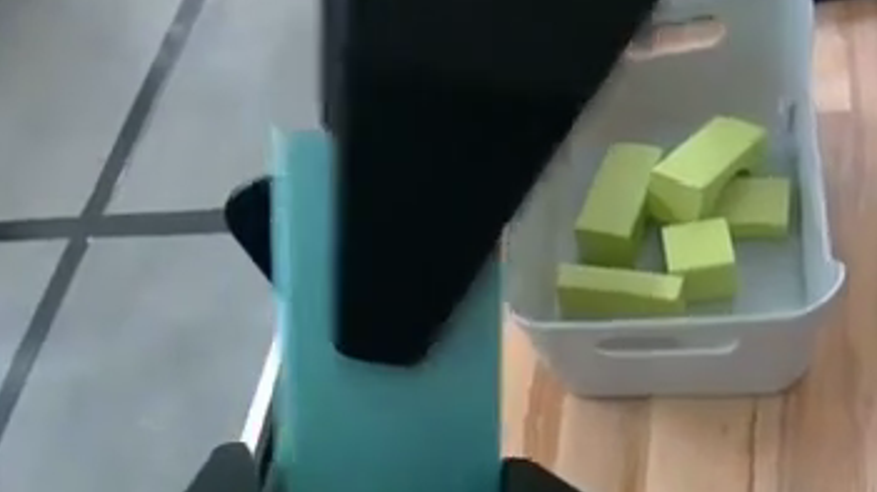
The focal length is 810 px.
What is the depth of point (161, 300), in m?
1.86
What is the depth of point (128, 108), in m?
2.30
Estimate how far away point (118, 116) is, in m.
2.30
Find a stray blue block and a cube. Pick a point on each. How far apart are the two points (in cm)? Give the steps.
Stray blue block: pixel (386, 460), depth ≈ 10.1 cm
Cube: pixel (698, 243), depth ≈ 39.2 cm
Offset in the image plane ≈ 17.0 cm
Depth offset = 39.2 - 10.1 = 29.1 cm
Straight-line distance = √(offset in the image plane² + depth offset²) = √(17.0² + 29.1²) = 33.7 cm
